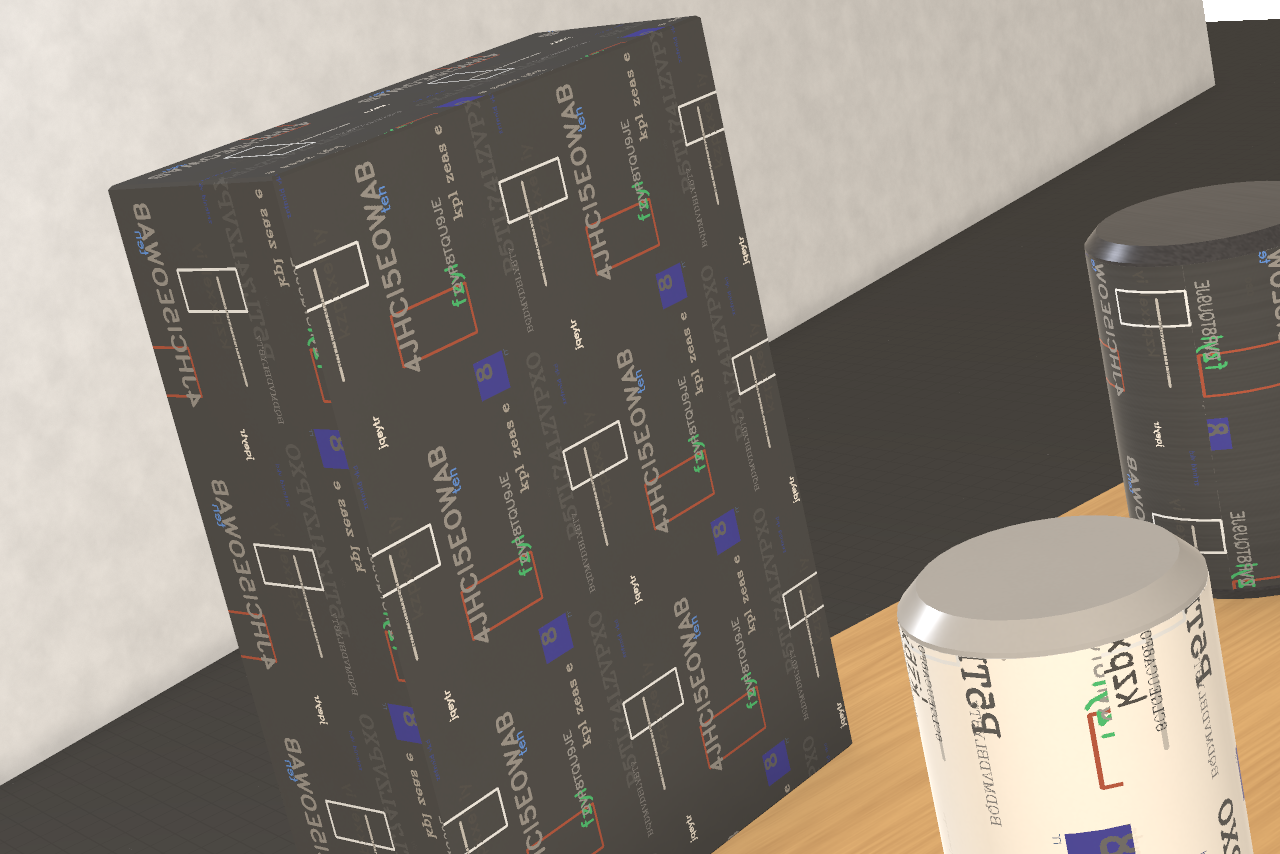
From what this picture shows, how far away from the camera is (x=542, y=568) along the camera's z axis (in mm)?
577

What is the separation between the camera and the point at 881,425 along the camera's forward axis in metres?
3.70

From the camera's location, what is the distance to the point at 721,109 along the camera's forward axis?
418.0cm

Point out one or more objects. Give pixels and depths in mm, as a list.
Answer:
- box (497, 455): 565 mm

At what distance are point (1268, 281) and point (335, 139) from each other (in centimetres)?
28.1

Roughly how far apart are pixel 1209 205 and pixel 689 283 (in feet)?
0.62

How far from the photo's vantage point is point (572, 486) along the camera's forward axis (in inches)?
23.00

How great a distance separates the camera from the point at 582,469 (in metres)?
0.59

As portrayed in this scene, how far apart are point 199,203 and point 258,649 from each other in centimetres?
11.4

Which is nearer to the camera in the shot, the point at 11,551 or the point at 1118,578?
the point at 1118,578

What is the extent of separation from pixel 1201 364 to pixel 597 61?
0.21 m

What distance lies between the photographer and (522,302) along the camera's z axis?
56.9 cm

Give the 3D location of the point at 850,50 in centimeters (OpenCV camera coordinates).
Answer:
(39.3, -70.2, 447.4)

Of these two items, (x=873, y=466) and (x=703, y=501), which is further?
(x=873, y=466)

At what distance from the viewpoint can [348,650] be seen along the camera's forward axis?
0.56m

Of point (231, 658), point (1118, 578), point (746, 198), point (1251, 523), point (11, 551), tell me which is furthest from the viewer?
point (746, 198)

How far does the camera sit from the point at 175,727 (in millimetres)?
3129

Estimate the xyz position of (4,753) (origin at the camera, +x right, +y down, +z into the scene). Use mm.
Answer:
(-814, 418, 3073)
